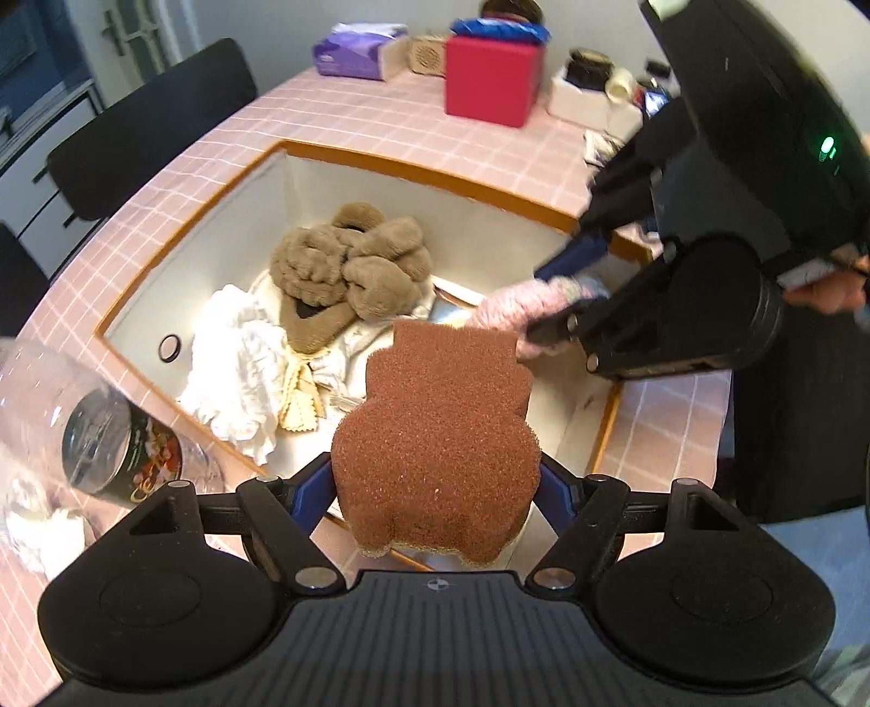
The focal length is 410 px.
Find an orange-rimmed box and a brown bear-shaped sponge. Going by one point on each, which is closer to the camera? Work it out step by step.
Orange-rimmed box: at (430, 172), depth ≈ 25.3 cm
Brown bear-shaped sponge: at (435, 441), depth ≈ 13.2 cm
Comparison: 13.2 < 25.3
Closer: brown bear-shaped sponge
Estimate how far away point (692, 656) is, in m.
0.04
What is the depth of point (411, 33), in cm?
54.4
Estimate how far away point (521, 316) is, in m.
0.21
